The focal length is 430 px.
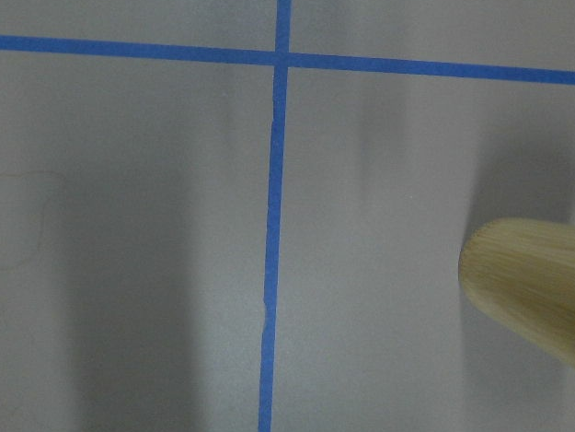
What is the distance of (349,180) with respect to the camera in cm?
32.2

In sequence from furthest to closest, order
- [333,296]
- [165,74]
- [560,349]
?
[333,296] > [165,74] > [560,349]

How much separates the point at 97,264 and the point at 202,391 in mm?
125

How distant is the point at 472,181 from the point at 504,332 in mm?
124

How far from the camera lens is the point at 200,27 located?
306 millimetres

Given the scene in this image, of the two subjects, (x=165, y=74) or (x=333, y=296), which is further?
(x=333, y=296)

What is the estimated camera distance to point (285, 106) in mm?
315

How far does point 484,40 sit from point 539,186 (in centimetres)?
12.0

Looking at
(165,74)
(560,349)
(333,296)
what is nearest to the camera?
(560,349)

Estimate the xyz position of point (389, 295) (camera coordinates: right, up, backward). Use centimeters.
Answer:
(8.0, -6.2, -33.2)

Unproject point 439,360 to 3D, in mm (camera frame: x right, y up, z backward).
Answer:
(121, -115, -340)

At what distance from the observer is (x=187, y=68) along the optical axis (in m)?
0.308

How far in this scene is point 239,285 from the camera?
325 mm

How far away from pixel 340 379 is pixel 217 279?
12.5 centimetres

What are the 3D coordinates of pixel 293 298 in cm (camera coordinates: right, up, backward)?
(0.5, -6.4, -32.8)

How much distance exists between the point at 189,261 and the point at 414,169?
0.184 m

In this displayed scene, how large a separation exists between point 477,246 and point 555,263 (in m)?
0.082

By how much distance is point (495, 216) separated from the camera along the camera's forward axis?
0.331 meters

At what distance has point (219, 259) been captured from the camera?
32.2 cm

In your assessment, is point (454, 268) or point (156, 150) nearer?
point (156, 150)

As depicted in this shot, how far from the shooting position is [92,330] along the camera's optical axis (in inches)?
12.63

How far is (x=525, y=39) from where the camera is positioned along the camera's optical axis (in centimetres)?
32.1
